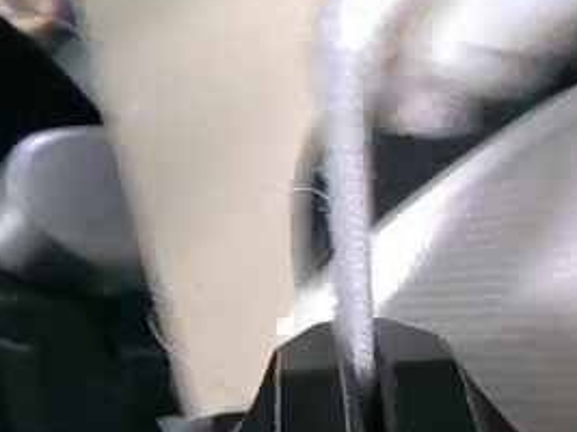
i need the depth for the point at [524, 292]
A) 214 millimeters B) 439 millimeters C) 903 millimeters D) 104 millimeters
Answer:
D
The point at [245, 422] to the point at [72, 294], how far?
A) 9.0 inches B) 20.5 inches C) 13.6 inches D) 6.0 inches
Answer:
C
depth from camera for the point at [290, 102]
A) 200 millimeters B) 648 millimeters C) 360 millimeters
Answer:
A
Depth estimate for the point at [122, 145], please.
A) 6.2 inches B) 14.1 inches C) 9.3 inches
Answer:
C
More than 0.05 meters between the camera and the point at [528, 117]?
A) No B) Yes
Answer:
B
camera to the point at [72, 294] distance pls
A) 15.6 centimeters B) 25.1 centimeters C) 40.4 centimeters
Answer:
C
